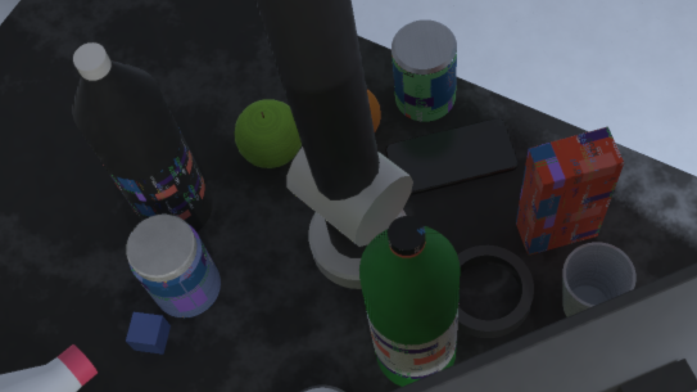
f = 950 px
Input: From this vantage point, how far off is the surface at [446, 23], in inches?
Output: 82.3 inches.
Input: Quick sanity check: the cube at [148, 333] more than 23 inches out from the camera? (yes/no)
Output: Yes.
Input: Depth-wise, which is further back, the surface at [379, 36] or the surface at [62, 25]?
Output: The surface at [379, 36].
